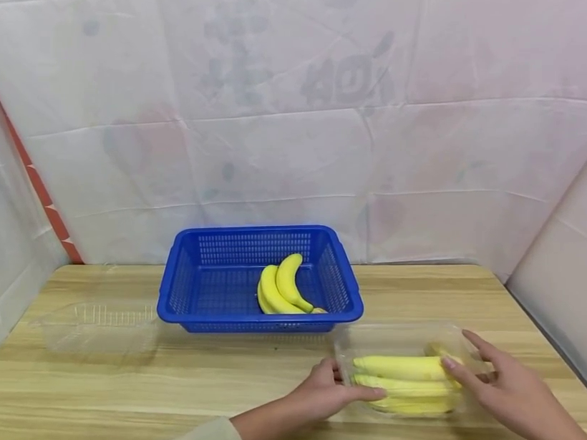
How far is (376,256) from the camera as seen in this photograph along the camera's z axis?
0.81 m

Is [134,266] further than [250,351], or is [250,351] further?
[134,266]

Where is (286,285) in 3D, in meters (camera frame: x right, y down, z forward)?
(-0.015, 0.141, 0.650)

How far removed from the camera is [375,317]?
2.199 feet

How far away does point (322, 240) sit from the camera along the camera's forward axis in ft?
2.44

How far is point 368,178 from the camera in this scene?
68.5cm

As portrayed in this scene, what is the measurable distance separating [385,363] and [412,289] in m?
0.25

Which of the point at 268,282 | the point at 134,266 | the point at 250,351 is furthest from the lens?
the point at 134,266

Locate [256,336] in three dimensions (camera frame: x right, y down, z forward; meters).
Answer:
(-0.068, 0.241, 0.609)

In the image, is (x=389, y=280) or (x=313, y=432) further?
(x=389, y=280)

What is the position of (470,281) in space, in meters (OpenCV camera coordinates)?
(0.354, 0.142, 0.767)

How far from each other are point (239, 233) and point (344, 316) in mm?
306

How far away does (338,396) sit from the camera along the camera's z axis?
43.9 cm

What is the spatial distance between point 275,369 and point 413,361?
8.54 inches

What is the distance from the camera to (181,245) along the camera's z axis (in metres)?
0.69

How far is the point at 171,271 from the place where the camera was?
61.0cm

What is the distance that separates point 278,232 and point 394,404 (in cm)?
40.4

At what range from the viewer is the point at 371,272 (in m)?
0.78

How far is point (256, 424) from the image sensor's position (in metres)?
0.39

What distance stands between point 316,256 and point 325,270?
5.7 centimetres

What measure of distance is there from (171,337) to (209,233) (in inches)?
10.09

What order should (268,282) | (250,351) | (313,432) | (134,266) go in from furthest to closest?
1. (134,266)
2. (268,282)
3. (250,351)
4. (313,432)

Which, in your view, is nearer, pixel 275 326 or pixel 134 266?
pixel 275 326
